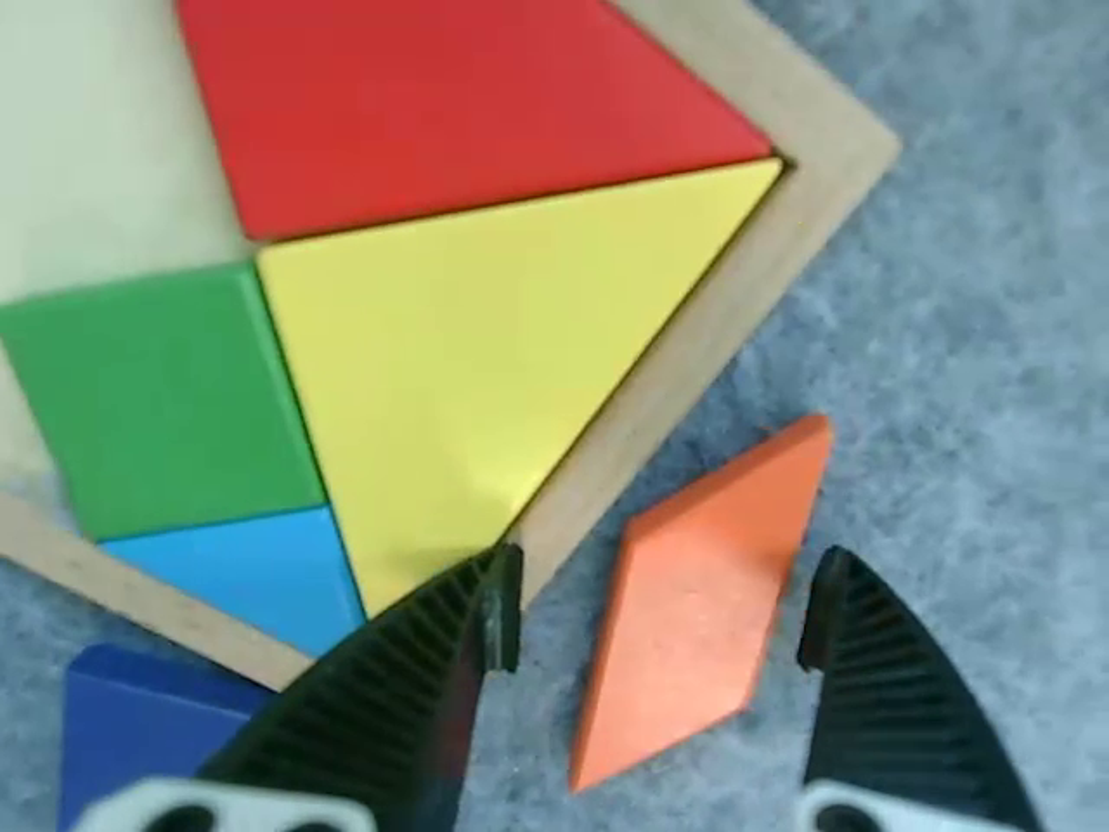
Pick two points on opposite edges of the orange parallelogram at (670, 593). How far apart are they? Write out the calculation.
Actual span ≈ 2.6 cm
Edge pixels: (615, 576), (771, 626)
Apparent span = √((771 − 615)² + (626 − 576)²) = 164 px
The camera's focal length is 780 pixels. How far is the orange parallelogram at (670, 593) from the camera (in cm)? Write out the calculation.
Depth = focal length × actual span / apparent span = 780 × 2.6 / 164 = 12.4 cm
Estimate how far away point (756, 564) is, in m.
0.115
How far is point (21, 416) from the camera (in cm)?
11.0
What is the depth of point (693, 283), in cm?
10.1
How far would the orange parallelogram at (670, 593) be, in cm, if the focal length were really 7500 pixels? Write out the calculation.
Depth = focal length × actual span / apparent span = 7500 × 2.6 / 164 = 118.9 cm
